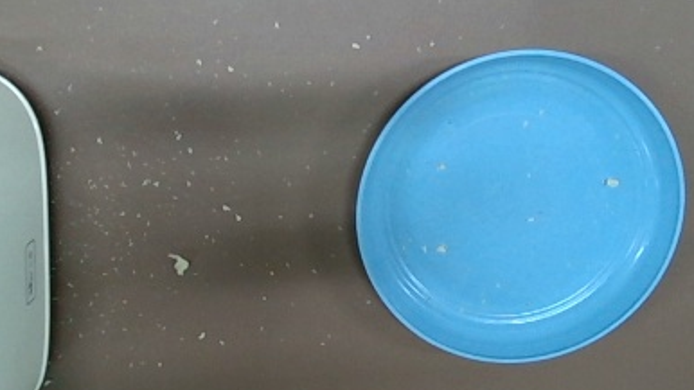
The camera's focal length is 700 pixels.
What does the plate measure across? No need to be exact. Reply in plain English.
Answer:
Around 0.20 m across.
Range to the plate? No need to be exact. Reply in plain English.
Answer:
Its depth is about 0.44 m.
